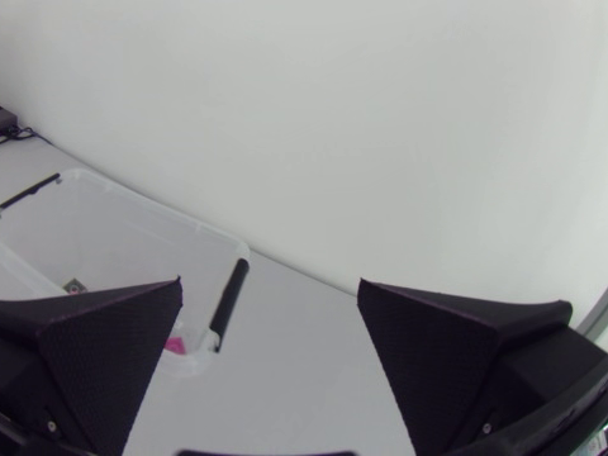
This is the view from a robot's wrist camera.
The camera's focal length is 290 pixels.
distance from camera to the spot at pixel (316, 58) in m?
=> 0.446
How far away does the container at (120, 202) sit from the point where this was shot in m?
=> 0.320
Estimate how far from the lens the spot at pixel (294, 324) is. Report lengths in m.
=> 0.499
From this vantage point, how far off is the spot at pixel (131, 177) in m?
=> 0.613
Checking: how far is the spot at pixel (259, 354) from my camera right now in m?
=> 0.415
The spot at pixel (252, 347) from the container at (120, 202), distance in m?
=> 0.291
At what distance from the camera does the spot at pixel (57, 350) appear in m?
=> 0.036
